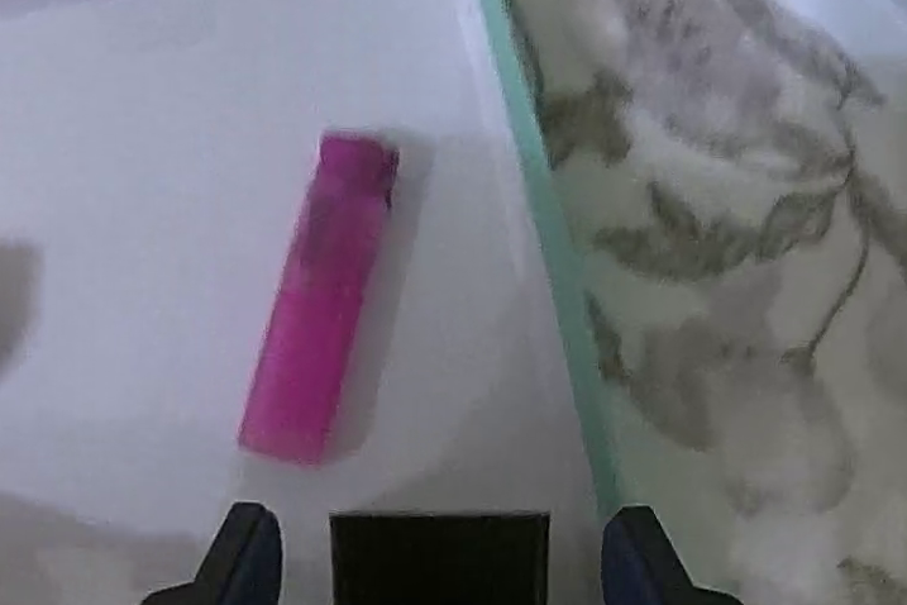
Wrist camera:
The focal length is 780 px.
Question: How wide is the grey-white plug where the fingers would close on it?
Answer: I don't see any grey-white plug in this image.

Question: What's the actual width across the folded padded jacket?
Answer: I can't answer that: there isn't a folded padded jacket in the photo.

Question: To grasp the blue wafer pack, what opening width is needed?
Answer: This photo doesn't show any blue wafer pack.

